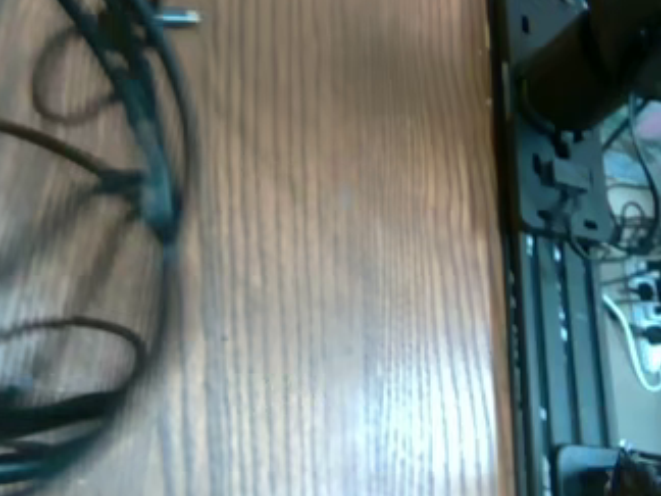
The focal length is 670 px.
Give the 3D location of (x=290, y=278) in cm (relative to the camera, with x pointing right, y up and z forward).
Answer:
(-2.3, -1.7, 37.4)

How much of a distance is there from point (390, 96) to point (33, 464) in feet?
1.00

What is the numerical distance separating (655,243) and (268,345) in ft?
5.05

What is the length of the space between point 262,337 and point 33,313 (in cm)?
11.6

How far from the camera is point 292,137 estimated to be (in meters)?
0.41

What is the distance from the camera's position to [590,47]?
1.287ft

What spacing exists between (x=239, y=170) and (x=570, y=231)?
20.9 centimetres

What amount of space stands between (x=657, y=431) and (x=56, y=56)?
1.58 meters

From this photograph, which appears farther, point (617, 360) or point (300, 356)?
point (617, 360)

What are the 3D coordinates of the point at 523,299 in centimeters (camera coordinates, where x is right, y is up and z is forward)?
(11.5, -3.1, 40.5)

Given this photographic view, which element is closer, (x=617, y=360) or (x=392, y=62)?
(x=392, y=62)

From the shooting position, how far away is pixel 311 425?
0.35 meters

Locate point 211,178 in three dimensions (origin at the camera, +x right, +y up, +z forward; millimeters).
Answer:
(-69, 40, 376)

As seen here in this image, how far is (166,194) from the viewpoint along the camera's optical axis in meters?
0.36

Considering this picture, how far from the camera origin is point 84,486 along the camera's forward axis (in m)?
0.30

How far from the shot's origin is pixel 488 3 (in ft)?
1.67

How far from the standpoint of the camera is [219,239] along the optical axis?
14.40 inches

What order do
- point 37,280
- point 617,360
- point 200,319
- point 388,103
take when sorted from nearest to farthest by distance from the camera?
point 37,280
point 200,319
point 388,103
point 617,360

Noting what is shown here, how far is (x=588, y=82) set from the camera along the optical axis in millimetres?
402

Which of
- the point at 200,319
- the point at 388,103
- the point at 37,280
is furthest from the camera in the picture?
the point at 388,103

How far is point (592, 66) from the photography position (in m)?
0.40

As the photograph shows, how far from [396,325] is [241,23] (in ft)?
0.70

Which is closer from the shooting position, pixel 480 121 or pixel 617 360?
pixel 480 121
